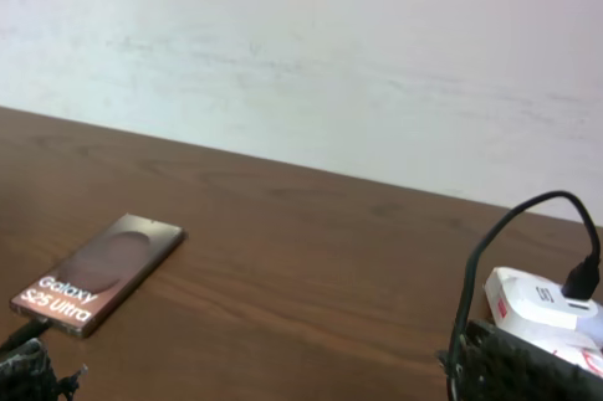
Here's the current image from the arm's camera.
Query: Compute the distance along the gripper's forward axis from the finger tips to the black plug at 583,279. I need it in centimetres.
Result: About 17.6cm.
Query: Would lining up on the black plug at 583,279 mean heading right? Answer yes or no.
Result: Yes.
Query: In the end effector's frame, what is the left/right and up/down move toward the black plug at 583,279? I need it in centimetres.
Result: 24.5cm right; 8.8cm down.
